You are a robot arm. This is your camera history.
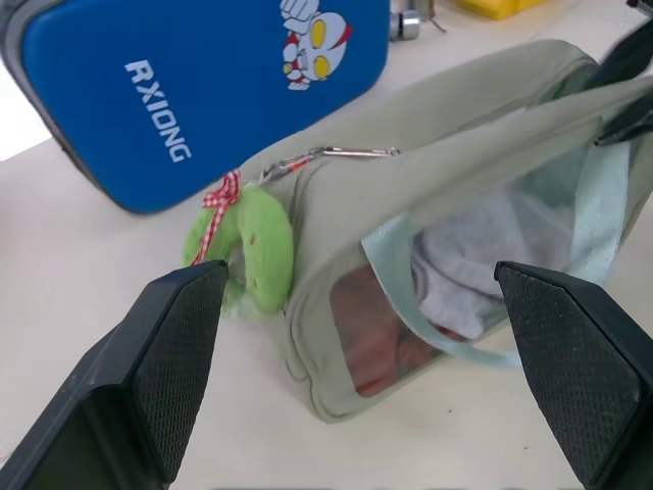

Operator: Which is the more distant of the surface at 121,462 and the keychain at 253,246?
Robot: keychain at 253,246
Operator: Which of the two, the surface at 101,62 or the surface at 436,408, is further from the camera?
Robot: surface at 101,62
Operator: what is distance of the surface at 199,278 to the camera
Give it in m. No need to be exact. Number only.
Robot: 0.08
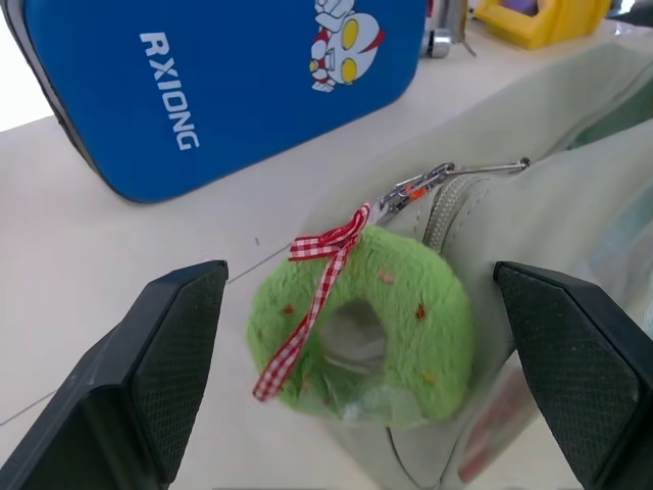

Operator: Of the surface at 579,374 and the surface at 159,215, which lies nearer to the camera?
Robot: surface at 579,374
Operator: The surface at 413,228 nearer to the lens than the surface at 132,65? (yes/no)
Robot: yes
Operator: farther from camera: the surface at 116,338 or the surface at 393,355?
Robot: surface at 393,355
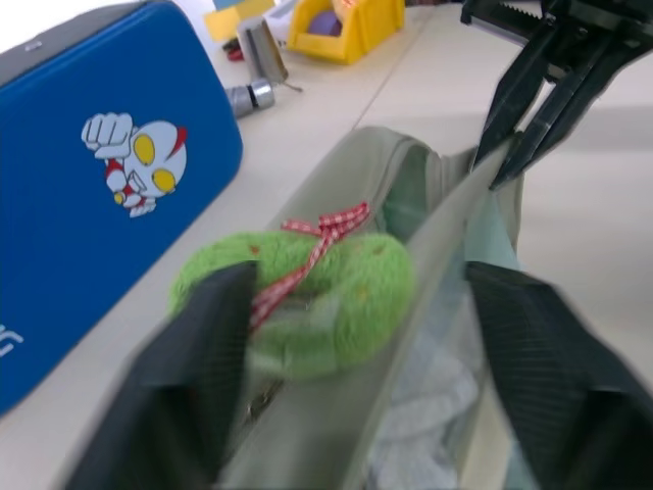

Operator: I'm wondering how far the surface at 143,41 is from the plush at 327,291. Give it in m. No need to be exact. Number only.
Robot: 0.32
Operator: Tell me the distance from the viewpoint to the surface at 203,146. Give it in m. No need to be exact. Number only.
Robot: 0.40
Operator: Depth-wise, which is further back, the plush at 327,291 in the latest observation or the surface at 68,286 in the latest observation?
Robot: surface at 68,286 in the latest observation
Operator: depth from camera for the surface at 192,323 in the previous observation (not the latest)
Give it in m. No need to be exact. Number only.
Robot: 0.08
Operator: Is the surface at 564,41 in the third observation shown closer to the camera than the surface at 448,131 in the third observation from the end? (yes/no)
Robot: yes
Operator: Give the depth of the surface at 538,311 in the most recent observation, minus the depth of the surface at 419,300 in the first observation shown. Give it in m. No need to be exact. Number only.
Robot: -0.17
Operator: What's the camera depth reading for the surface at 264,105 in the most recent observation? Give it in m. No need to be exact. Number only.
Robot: 0.54
